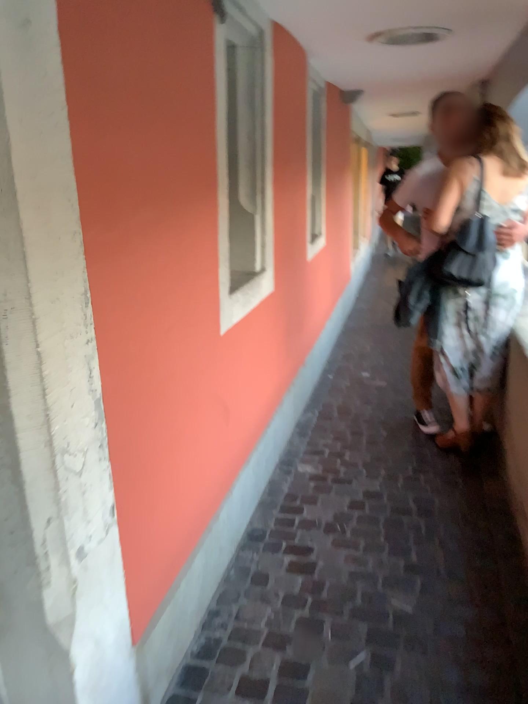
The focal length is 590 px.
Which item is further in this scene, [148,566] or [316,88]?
[316,88]

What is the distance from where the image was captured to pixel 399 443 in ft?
10.3

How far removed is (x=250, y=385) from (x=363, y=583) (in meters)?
0.92

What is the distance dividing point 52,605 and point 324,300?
143 inches

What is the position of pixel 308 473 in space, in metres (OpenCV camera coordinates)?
(0.22, 0.62, 2.84)

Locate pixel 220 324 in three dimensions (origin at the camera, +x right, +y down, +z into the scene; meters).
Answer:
(-0.15, -0.07, 2.13)

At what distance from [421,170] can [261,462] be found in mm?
1639

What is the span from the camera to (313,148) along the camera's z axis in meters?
4.02

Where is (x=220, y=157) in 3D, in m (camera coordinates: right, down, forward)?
(-0.15, -0.65, 2.05)

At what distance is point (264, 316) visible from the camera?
9.16 ft

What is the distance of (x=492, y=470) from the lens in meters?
2.82

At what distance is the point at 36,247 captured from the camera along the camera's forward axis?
40.7 inches

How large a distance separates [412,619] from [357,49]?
9.21 ft

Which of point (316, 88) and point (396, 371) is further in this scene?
point (396, 371)

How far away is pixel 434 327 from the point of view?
118 inches

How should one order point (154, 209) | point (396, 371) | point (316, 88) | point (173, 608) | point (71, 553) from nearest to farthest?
point (71, 553)
point (154, 209)
point (173, 608)
point (316, 88)
point (396, 371)

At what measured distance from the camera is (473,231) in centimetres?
273

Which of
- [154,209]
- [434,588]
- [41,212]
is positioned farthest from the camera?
[434,588]

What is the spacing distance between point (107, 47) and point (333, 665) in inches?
67.4

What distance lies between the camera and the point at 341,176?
495 centimetres

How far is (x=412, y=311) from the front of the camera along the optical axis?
9.23ft

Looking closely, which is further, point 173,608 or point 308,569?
point 308,569

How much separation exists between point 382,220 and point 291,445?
129cm
